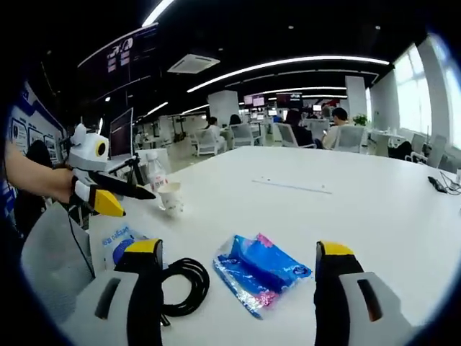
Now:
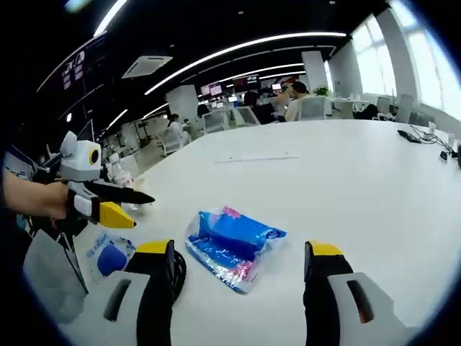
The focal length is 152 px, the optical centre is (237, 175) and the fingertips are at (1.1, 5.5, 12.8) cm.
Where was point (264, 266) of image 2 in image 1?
[288, 299]
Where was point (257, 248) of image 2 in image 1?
[285, 283]
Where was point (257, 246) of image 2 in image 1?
[285, 281]
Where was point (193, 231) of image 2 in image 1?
[224, 251]
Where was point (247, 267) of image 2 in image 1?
[270, 297]
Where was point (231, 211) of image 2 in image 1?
[264, 239]
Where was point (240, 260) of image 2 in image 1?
[265, 289]
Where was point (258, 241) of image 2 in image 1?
[286, 275]
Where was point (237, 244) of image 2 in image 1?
[267, 274]
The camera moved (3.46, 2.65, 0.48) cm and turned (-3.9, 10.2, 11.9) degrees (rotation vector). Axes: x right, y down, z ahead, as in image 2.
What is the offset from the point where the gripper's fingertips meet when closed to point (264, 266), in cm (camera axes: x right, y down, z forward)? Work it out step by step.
Match in image 1: (288, 299)
Lens distortion: too large to triangulate
Depth ≈ 17.1 cm
Right of the camera ≈ 3.6 cm
Down from the camera ≈ 11.8 cm
From the fingertips = (right, down, depth) - fingertips = (3.6, 11.8, 17.1) - (1.1, 5.5, 12.8) = (2.5, 6.3, 4.3) cm
Between the fingers? no
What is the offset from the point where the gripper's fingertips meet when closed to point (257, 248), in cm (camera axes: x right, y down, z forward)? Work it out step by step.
Match in image 1: (285, 283)
Lens distortion: too large to triangulate
Depth ≈ 16.0 cm
Right of the camera ≈ 2.3 cm
Down from the camera ≈ 8.3 cm
From the fingertips = (right, down, depth) - fingertips = (2.3, 8.3, 16.0) - (1.1, 5.5, 12.8) = (1.2, 2.8, 3.2) cm
Between the fingers? no
